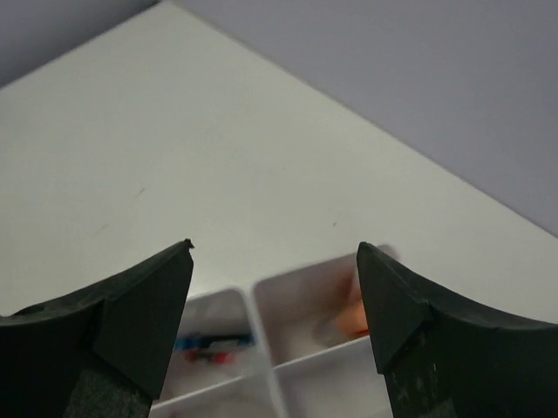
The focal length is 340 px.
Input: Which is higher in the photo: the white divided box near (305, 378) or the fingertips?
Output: The fingertips
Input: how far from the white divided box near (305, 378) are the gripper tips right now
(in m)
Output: About 0.194 meters
